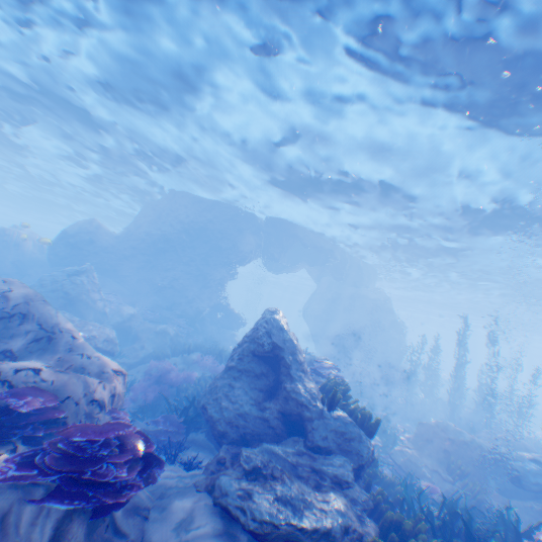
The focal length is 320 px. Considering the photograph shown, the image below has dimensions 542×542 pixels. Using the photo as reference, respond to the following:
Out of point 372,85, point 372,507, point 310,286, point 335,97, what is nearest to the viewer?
point 372,507

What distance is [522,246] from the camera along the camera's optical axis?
19.9 meters

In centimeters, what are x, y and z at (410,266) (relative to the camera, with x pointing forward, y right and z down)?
(3021, 1307, -39)

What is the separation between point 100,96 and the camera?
615 inches

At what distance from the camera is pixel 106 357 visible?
815 centimetres

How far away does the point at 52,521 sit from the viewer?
12.6 ft

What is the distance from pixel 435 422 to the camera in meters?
13.3

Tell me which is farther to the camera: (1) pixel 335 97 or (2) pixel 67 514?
(1) pixel 335 97

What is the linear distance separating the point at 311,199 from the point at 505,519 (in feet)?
57.1

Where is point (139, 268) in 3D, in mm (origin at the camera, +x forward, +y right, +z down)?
(23784, -9629, -155)

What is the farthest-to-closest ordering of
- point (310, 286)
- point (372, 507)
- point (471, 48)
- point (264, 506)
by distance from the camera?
1. point (310, 286)
2. point (471, 48)
3. point (372, 507)
4. point (264, 506)

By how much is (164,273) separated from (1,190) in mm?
34260

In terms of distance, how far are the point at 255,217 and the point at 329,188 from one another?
9.26 m

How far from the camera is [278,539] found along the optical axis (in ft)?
15.2

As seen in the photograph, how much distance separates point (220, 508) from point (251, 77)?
12806 millimetres

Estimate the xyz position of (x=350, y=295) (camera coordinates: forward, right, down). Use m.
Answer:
(31.37, 7.74, 2.45)

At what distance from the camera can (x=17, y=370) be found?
595 centimetres

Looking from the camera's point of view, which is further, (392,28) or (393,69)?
(393,69)

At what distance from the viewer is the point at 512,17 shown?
7.80 m

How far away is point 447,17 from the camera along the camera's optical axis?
8.18m

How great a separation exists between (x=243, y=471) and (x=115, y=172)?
25122 mm

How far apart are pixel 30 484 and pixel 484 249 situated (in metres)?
25.4

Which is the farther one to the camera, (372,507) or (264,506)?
(372,507)
